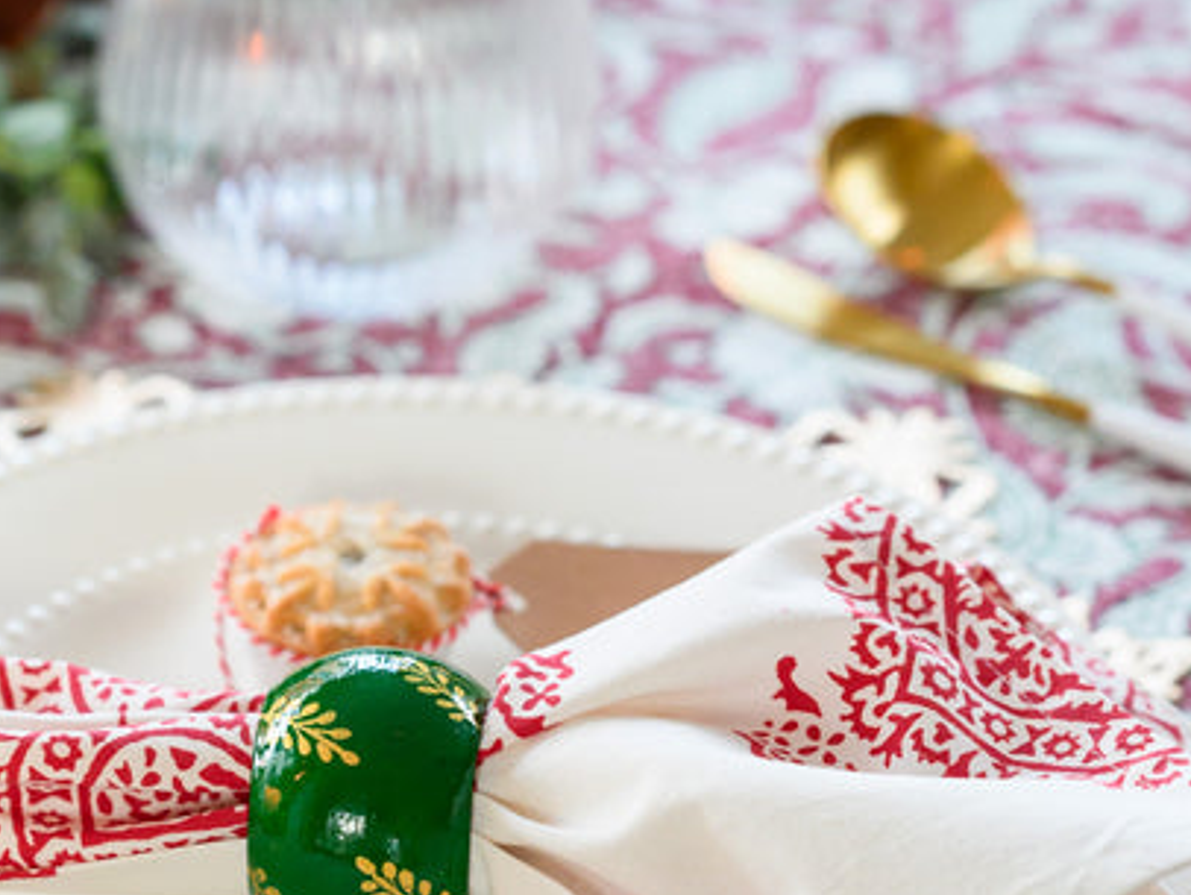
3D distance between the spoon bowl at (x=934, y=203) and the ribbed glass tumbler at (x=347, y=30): 138 mm
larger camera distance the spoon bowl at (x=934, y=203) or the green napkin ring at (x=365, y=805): the spoon bowl
